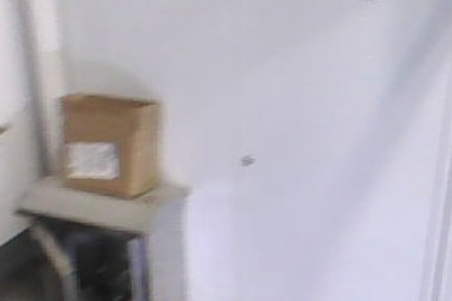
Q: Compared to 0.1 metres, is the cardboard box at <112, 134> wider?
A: yes
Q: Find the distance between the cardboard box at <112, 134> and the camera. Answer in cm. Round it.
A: 161 centimetres
